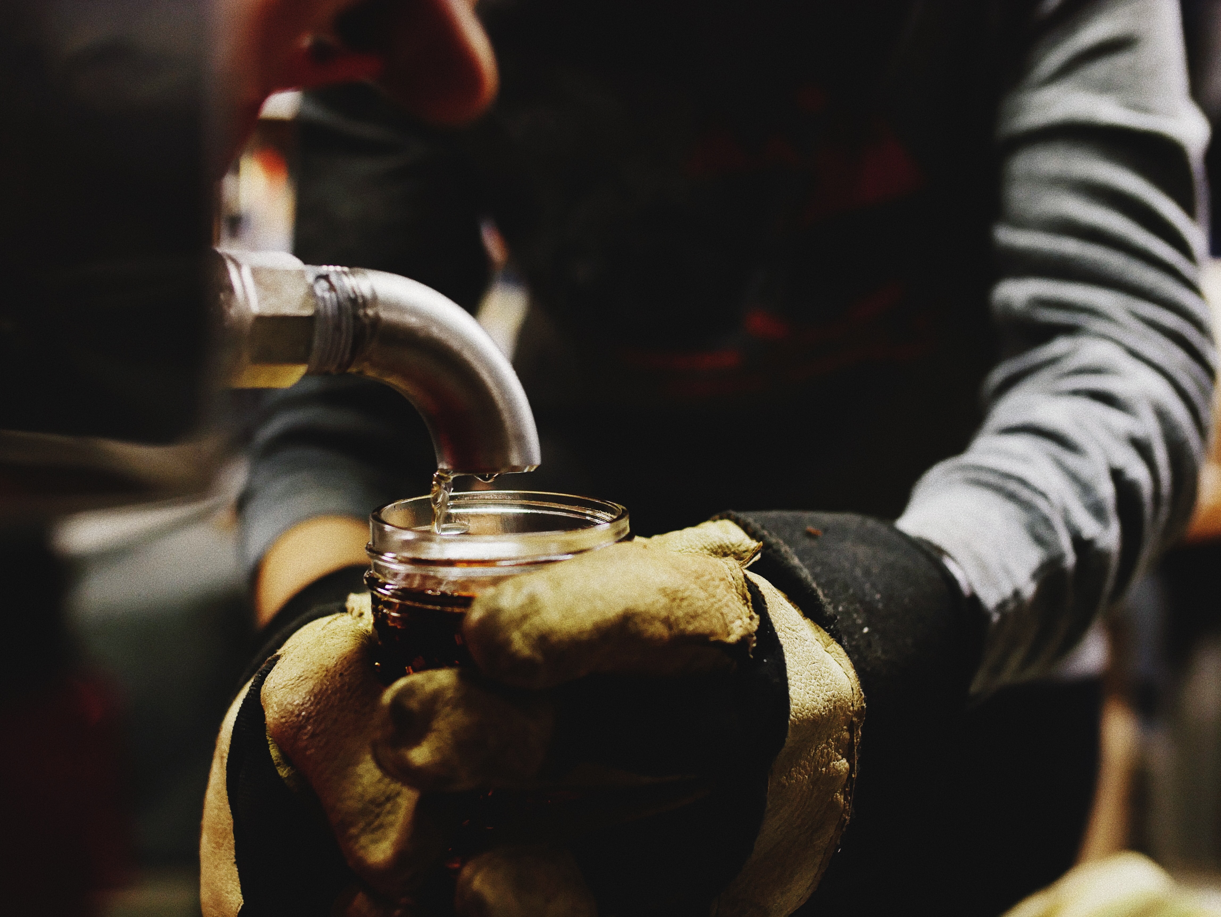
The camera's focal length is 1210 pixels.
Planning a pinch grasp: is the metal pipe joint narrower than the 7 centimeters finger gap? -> yes
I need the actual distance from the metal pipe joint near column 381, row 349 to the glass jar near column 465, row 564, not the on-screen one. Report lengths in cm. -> 6.5
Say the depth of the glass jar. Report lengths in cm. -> 33.3
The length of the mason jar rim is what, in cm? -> 7.5
